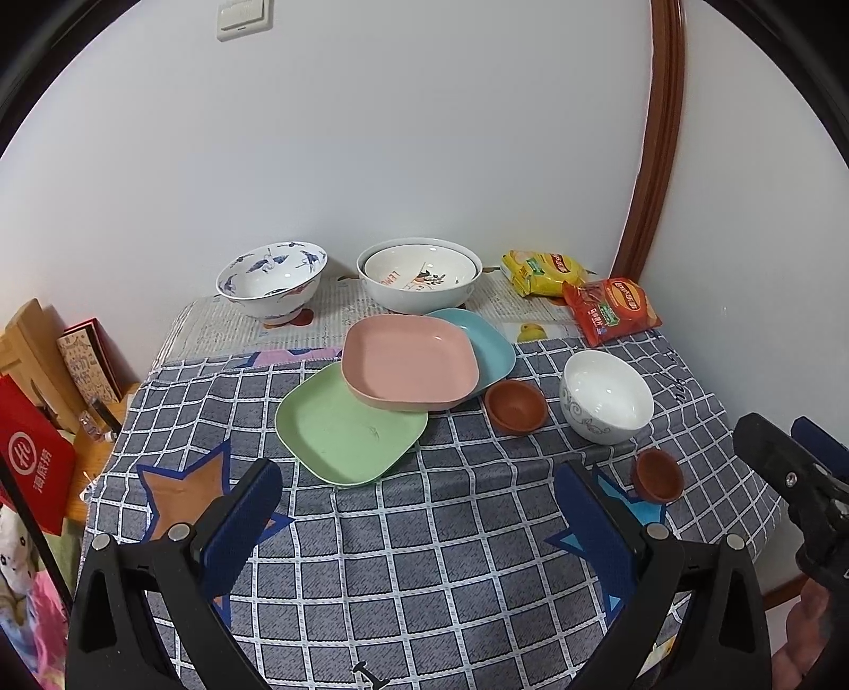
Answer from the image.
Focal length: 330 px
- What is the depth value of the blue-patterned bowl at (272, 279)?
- 519 millimetres, roughly.
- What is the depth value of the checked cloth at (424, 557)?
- 252 millimetres, roughly.
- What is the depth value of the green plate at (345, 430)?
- 344 millimetres, roughly.
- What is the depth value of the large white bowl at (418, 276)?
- 566 millimetres, roughly.
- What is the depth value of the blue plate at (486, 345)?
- 435 millimetres, roughly.
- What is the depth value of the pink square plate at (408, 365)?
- 374 millimetres, roughly.
